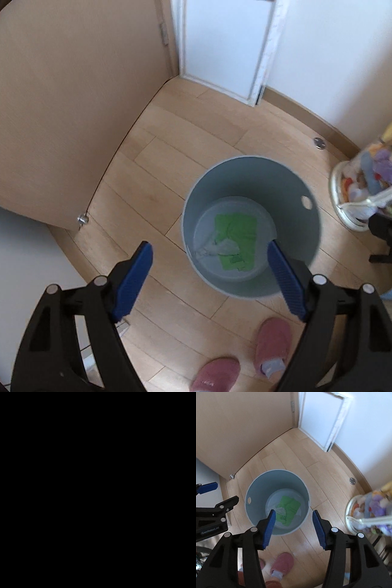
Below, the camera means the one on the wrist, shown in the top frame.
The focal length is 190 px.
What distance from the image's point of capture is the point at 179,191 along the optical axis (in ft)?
1.869

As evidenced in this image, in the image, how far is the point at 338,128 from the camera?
52.0cm

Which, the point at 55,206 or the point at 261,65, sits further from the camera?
the point at 261,65

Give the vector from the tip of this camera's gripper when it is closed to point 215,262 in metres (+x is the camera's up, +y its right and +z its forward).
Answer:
(-0.142, 0.042, 0.339)

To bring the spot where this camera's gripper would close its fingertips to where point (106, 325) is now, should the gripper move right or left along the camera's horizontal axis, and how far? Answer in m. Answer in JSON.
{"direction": "left", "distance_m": 0.043}

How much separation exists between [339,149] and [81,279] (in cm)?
109.2

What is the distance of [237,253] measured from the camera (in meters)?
0.469

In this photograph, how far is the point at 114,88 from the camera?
473 millimetres

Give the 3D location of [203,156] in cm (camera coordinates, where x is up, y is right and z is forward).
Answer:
(13.2, 2.5, 60.0)

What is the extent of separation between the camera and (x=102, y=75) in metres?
0.395

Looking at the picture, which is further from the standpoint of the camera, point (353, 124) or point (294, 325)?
point (353, 124)

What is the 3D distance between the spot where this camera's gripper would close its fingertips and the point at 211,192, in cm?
28.0

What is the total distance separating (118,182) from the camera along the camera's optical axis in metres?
0.594

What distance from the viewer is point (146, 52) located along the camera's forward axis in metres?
0.500

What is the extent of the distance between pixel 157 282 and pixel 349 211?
2.130ft

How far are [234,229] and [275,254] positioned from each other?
39.9 cm

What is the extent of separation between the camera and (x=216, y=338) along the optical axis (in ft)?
1.392

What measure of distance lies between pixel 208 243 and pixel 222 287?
232 millimetres

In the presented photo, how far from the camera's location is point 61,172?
0.411 meters

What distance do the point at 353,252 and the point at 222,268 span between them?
19.23 inches

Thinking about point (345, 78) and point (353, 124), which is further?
point (353, 124)

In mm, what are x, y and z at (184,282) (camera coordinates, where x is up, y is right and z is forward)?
(-244, -34, 486)

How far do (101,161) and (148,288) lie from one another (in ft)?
1.435

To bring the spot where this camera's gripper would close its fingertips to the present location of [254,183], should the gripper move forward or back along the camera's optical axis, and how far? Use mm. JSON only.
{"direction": "forward", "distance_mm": 250}

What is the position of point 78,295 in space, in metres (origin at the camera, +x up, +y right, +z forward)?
(-0.047, -0.057, 0.065)
